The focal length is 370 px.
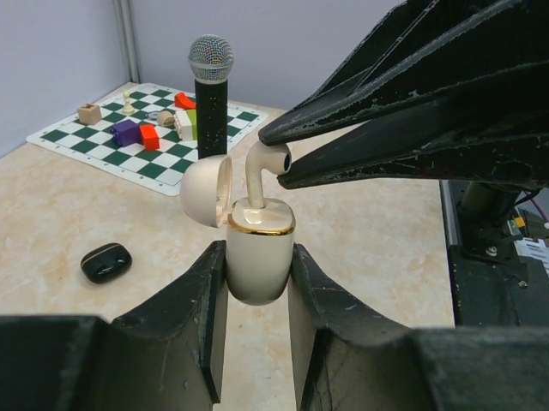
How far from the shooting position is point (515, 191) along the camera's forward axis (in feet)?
1.640

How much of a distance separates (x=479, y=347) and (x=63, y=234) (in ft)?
1.724

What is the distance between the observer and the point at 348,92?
133 mm

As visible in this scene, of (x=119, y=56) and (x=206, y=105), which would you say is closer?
(x=206, y=105)

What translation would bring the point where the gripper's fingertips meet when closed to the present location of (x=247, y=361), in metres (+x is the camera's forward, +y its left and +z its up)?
(0.210, 0.019, -0.133)

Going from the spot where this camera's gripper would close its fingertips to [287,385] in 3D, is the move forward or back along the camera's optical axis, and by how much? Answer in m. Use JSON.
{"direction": "forward", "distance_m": 0.196}

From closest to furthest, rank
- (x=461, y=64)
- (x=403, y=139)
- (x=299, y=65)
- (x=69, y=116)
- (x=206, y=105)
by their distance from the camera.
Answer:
(x=461, y=64), (x=403, y=139), (x=206, y=105), (x=69, y=116), (x=299, y=65)

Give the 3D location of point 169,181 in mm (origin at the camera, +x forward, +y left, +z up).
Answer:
(576, 166, 38)

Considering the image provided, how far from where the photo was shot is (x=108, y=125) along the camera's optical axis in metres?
0.699

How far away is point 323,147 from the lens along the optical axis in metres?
0.147

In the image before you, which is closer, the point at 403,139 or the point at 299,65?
the point at 403,139

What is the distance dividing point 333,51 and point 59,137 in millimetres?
560

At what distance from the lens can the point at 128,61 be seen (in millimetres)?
892

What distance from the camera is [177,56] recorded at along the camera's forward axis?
0.867 metres

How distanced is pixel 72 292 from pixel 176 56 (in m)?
0.649

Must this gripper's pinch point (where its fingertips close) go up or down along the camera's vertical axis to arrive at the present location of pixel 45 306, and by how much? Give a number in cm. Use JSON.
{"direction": "down", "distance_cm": 8.9}

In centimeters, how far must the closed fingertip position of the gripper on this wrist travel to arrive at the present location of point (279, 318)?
27.2

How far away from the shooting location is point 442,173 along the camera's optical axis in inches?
4.73

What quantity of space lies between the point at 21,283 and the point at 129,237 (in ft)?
0.425

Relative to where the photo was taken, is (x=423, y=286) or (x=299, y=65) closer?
(x=423, y=286)

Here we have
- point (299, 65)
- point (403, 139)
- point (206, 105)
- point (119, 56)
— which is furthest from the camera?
point (119, 56)

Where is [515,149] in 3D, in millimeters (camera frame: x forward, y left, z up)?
(106, -67, 16)

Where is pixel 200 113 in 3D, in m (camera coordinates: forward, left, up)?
(0.447, 0.091, 0.112)

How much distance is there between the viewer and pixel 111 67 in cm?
84.0

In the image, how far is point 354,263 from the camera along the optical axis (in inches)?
18.66

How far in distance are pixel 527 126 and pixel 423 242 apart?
438 mm

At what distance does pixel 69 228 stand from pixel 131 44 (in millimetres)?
577
